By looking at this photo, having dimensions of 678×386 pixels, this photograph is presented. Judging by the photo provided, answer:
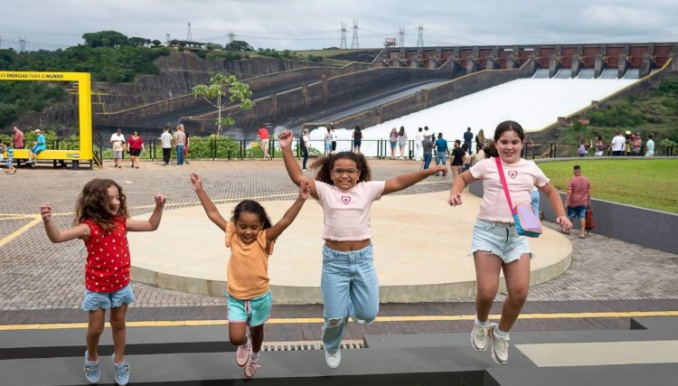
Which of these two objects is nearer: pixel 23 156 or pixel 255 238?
pixel 255 238

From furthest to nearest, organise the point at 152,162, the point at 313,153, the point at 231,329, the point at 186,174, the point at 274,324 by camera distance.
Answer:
the point at 313,153
the point at 152,162
the point at 186,174
the point at 274,324
the point at 231,329

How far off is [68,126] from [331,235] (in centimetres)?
2467

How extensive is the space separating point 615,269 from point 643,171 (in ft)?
41.9

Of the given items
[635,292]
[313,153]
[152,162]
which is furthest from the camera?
[313,153]

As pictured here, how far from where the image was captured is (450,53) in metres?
75.5

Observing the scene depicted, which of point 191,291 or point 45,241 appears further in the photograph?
point 45,241

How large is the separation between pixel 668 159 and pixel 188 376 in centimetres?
2618

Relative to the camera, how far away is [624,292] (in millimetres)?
8203

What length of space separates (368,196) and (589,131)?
4284cm

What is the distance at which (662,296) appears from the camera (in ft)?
26.6

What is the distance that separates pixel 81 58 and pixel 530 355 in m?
65.0

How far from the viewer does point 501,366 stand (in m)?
4.42

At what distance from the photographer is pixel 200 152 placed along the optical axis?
29.5 metres

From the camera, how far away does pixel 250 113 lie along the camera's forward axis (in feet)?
177

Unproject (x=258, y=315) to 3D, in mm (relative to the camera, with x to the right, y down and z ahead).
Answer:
(-509, 783, 4301)

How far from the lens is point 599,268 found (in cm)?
956

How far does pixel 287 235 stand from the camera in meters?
10.5

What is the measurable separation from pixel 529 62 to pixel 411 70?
1196 cm

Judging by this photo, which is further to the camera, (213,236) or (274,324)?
(213,236)

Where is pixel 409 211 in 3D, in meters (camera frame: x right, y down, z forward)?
(1.43, 0.37, 13.65)

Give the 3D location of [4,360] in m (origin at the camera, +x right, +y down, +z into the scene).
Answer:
(-2.19, 1.09, 4.42)

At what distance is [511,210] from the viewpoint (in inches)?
181
